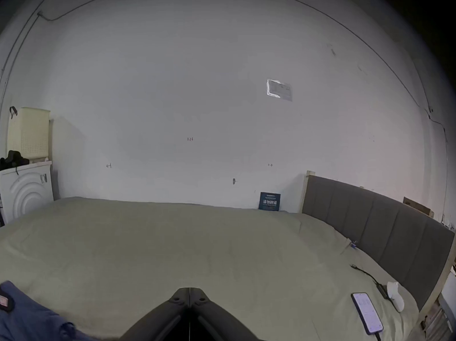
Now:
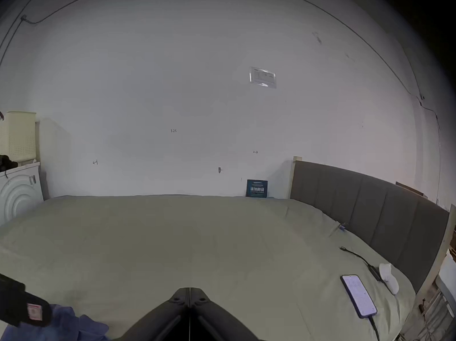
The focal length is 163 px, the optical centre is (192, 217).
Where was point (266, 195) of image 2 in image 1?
[278, 208]
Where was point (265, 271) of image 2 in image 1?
[281, 288]
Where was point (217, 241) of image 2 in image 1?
[234, 255]
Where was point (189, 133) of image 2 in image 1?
[206, 142]
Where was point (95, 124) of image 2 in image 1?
[111, 127]
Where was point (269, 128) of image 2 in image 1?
[284, 141]
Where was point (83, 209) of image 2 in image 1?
[95, 213]
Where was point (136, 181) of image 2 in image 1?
[149, 187]
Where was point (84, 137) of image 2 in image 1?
[99, 140]
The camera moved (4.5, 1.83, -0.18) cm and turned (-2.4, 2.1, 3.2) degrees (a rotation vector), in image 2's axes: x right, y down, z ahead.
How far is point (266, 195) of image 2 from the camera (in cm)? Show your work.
In image 1: (278, 208)
Lens distortion: too large to triangulate
Estimated depth ≈ 122.9 cm
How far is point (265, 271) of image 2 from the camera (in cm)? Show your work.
In image 1: (281, 288)
Lens distortion: too large to triangulate
Estimated depth ≈ 40.1 cm
